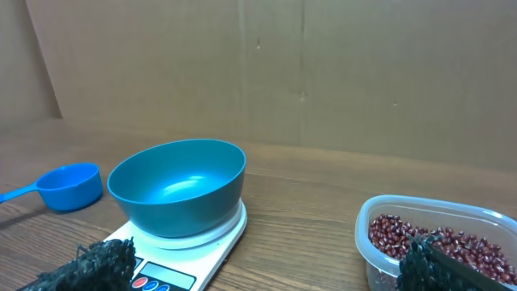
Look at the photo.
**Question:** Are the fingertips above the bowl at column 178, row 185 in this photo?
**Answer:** No.

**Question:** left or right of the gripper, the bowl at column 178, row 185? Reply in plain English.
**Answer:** From the hand's current position, the bowl at column 178, row 185 is to the left.

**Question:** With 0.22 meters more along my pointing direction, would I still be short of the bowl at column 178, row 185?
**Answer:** Yes.

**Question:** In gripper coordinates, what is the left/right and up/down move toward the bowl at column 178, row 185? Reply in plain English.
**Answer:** The alignment correction needed for the bowl at column 178, row 185 in the end effector's frame is 0.143 meters left and 0.148 meters down.

